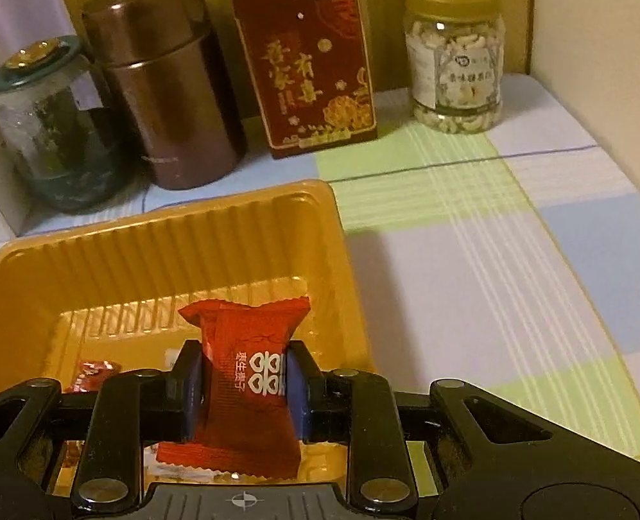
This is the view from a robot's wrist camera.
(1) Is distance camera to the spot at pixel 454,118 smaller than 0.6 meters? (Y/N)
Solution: Y.
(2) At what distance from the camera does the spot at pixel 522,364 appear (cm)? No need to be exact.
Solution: ~28 centimeters.
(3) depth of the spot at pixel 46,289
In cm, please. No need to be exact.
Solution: ~34 centimeters.
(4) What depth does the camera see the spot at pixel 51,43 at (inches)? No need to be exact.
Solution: ~14 inches.
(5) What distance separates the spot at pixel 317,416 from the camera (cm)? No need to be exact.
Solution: ~9 centimeters.
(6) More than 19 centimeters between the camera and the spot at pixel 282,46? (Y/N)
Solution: Y.
